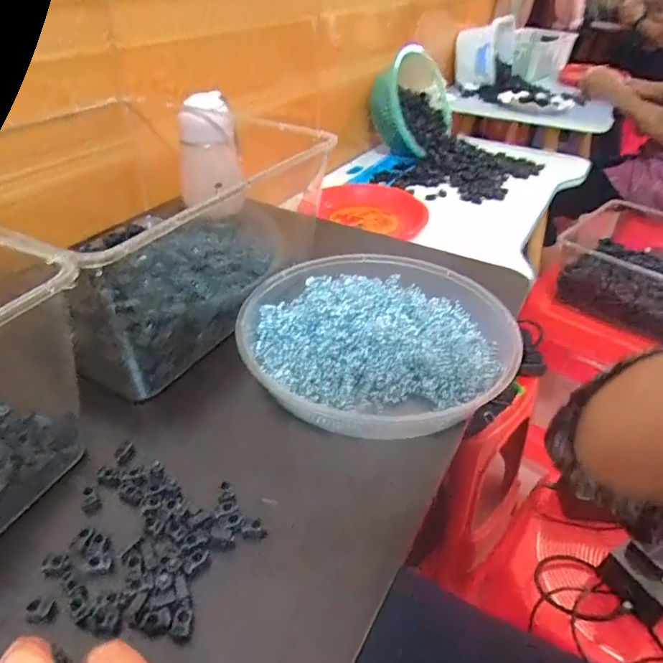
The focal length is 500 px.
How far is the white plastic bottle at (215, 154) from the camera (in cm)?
61.5
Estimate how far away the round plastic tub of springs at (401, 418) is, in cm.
44.9
